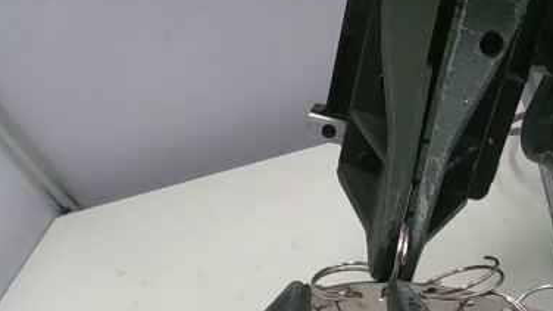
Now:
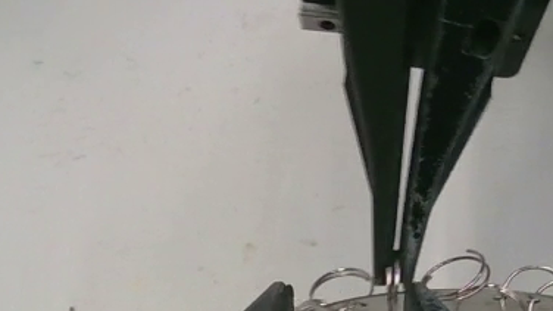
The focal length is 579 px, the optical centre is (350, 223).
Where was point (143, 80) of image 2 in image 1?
[206, 288]
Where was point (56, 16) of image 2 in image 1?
[143, 238]
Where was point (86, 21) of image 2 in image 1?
[166, 242]
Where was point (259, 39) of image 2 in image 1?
[306, 257]
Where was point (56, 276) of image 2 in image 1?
out of view
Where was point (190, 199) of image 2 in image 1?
out of view
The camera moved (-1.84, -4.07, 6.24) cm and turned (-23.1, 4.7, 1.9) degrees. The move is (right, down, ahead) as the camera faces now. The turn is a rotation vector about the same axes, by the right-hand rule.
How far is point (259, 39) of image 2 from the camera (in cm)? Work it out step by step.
In image 1: (306, 257)
Lens distortion: small
Without the rotation = (306, 257) rotated by (23.1, -4.7, -1.9) degrees = (250, 17)
Shift in y = 17 - 39 = -22 px
Pixels from centre = 17 - 223 = -206 px
Depth = (focal length × move down - pixels from centre × move ahead) / shift = (579 × (-4.07) - (-206) × 6.24) / (-22) = (-2356.53 - (-1285.44)) / (-22) = -1071.09 / (-22) = 48.7 cm
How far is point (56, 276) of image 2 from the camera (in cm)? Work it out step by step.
In image 1: out of view, so can't triangulate
Depth ≈ 46.1 cm
